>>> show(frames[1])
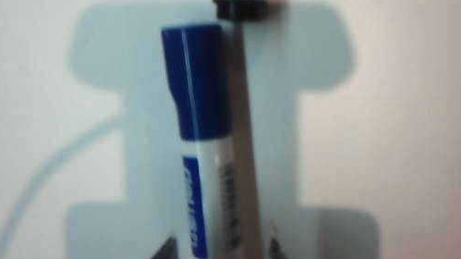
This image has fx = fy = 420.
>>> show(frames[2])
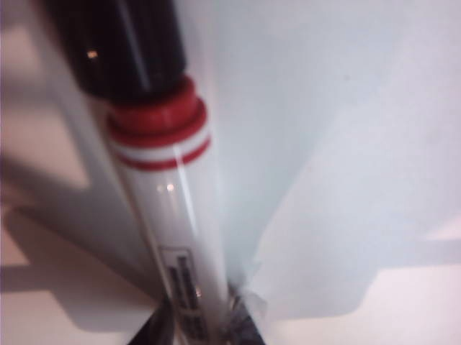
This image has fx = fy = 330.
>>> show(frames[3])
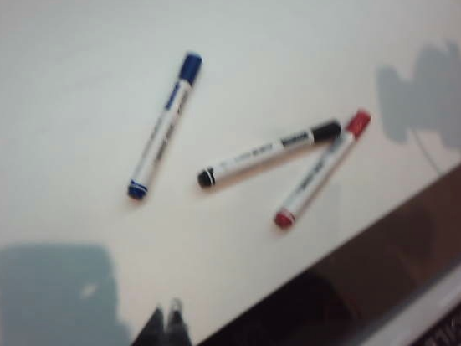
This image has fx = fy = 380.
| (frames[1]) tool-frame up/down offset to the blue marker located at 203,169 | Up: 0.3 cm. |
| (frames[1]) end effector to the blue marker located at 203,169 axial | 2.5 cm. |
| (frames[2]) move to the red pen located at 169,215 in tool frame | Left: 0.3 cm, up: 4.2 cm and back: 1.4 cm. |
